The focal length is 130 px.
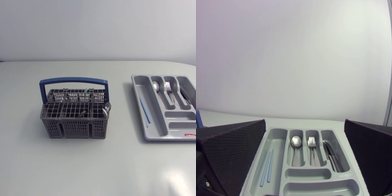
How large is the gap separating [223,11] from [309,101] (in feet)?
3.002

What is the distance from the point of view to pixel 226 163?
0.174ft

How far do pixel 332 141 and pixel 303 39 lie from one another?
0.600 meters

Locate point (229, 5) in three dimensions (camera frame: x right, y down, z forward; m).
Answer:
(-0.497, -0.654, 0.663)

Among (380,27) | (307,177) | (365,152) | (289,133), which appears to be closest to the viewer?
(365,152)

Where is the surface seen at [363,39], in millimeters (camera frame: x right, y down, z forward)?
(467, -395, 707)

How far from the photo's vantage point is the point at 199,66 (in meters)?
0.768

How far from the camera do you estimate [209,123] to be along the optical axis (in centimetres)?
63.0

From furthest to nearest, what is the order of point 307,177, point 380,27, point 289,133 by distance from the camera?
point 380,27 → point 289,133 → point 307,177

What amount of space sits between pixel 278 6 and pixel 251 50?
1.118 feet

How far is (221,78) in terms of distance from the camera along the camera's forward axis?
0.786 metres

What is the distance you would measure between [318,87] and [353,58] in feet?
0.992

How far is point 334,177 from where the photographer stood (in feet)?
0.920

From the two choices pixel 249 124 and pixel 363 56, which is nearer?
pixel 249 124

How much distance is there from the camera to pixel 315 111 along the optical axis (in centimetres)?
82.3

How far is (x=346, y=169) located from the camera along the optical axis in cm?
32.2

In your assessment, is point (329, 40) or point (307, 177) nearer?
point (307, 177)

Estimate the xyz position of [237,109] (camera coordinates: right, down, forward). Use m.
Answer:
(-0.393, 0.082, 0.832)

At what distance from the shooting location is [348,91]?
790 mm

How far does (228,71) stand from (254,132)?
833 millimetres

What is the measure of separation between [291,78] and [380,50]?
67.4 cm

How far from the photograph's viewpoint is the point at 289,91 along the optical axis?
2.615ft

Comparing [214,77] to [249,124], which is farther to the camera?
[214,77]
